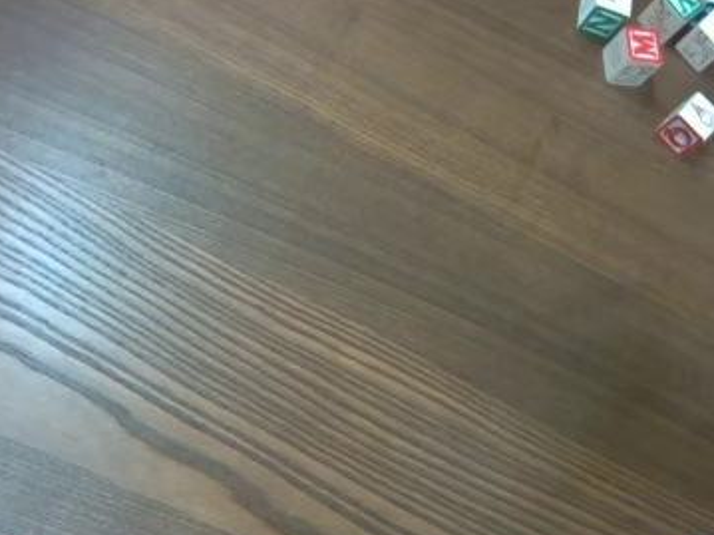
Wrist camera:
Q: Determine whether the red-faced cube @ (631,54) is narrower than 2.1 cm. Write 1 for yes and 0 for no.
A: 0
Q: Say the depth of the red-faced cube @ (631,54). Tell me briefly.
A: That's 48.2 cm.
